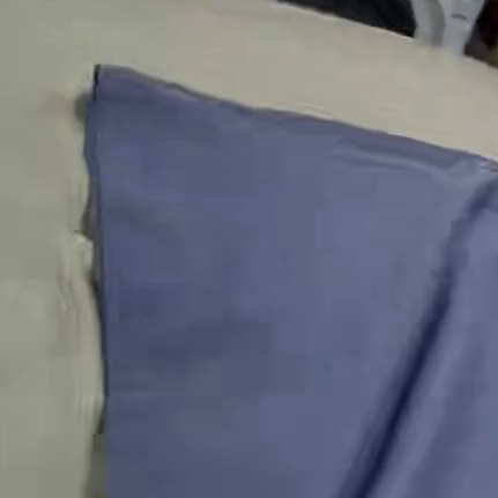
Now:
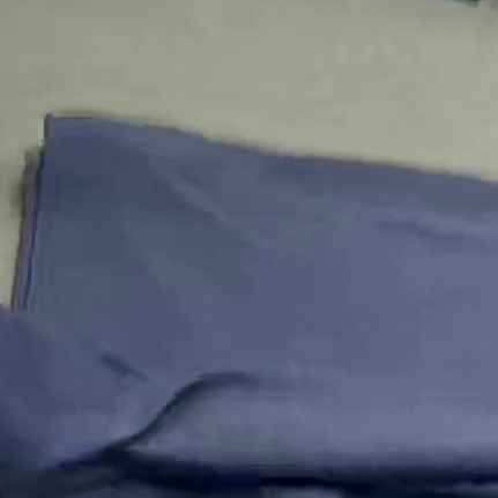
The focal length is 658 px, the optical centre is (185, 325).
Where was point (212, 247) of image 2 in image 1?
[206, 131]
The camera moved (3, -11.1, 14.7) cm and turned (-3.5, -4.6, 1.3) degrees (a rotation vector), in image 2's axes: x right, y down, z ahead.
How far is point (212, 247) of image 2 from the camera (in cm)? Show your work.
Match in image 1: (206, 131)
Lens distortion: too large to triangulate
Depth by eye ≈ 21.8 cm
